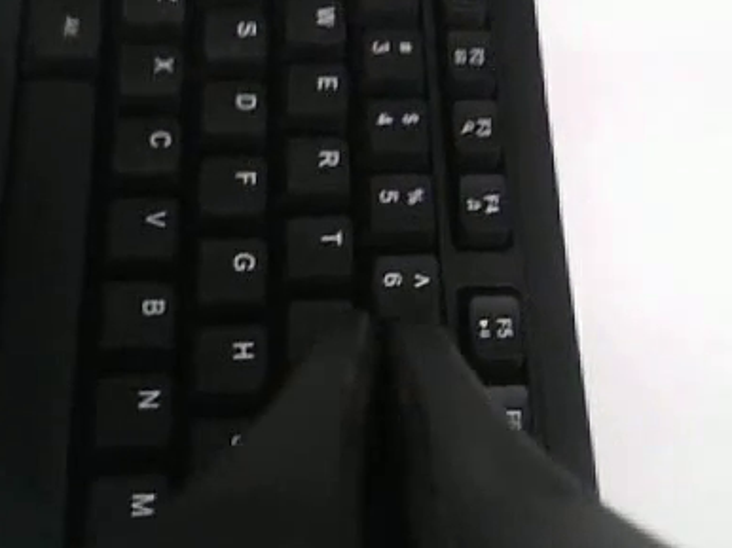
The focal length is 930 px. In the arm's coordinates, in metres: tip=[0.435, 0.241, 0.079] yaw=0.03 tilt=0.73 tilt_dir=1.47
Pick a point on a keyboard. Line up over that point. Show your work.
Keyboard: pixel (237, 116)
Spot straight below the gripper: (314, 468)
Error right in the image ~ -0.021 m
Error up in the image ~ 0.075 m
Image right, in the arm's axes = (cos(yaw), sin(yaw)) = (cos(0.03), sin(0.03)) = (1.000, 0.030)
Image up, in the arm's axes = (-sin(yaw), cos(yaw)) = (-0.030, 1.000)
Move = error right * image right + error up * image up = -0.021 * (1.000, 0.030) + 0.075 * (-0.030, 1.000) = (-0.023, 0.074) m
Target = tip + move = (0.435, 0.241) + (-0.023, 0.074) = (0.412, 0.315) m
Length of the move = sqrt((-0.023)**2 + 0.074**2) = 0.077 m
Lined up to begin with (within 0.02 m)? 0.077 >= 0.02, so no
